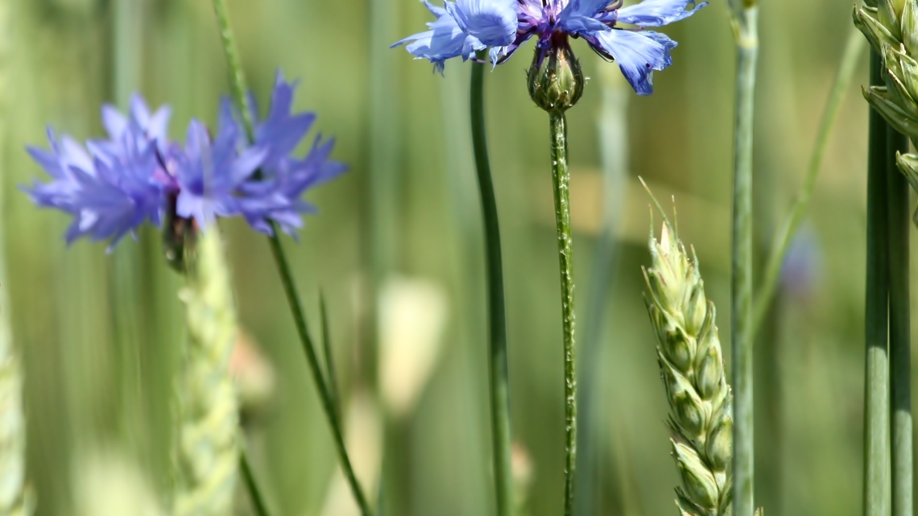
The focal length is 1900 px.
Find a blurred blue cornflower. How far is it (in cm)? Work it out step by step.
Pixel: (184, 170)
Endpoints: (25, 190), (343, 164)
Apparent size = sqrt((343 - 25)^2 + (190 - 164)^2) = 319 px
Real size: about 5.0 cm
Distance from the camera = focal length * real size / apparent size = 1900 * 5.0 / 319 = 29.8 cm
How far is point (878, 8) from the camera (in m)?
0.242
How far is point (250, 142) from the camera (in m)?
0.295
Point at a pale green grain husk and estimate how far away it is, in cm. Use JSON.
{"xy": [911, 20], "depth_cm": 23.7}
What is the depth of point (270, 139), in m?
0.306
